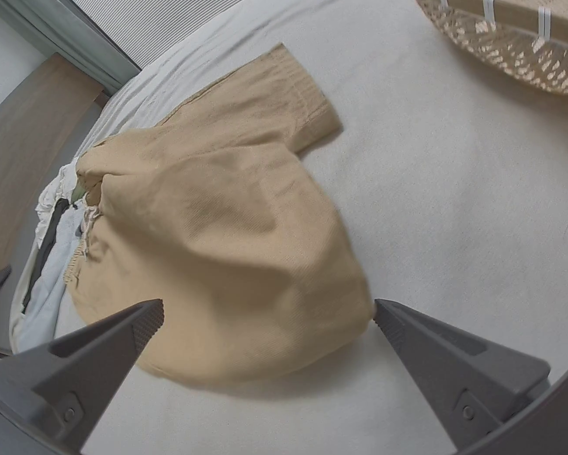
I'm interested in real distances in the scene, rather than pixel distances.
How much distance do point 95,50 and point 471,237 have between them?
5.194 ft

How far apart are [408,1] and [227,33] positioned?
44.1 cm

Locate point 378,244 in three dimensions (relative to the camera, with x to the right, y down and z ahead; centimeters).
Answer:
(5.3, 1.1, 12.4)

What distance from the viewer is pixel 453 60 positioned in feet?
0.444

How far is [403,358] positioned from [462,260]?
5.9cm

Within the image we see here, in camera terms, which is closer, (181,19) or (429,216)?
(429,216)

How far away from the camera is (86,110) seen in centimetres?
87.0

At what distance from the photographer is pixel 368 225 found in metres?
0.131

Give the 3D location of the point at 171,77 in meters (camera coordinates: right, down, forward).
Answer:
(-0.299, -0.392, 0.474)

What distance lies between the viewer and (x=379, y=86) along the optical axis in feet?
0.536

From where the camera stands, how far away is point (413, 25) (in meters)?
0.171

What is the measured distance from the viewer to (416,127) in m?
0.136

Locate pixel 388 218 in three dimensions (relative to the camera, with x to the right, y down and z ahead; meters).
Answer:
(0.061, -0.004, 0.126)

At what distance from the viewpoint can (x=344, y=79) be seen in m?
0.186

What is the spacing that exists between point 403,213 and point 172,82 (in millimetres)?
585

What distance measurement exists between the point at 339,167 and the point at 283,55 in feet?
0.728

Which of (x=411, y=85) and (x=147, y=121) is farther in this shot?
(x=147, y=121)

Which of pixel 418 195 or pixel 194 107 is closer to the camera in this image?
pixel 418 195

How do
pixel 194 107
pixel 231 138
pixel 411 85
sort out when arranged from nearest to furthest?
pixel 411 85 → pixel 231 138 → pixel 194 107

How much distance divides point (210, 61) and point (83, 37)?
1116mm

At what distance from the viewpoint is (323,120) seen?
0.516 ft

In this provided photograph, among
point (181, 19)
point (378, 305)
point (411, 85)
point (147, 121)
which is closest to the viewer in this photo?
point (378, 305)

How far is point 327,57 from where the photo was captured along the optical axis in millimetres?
213
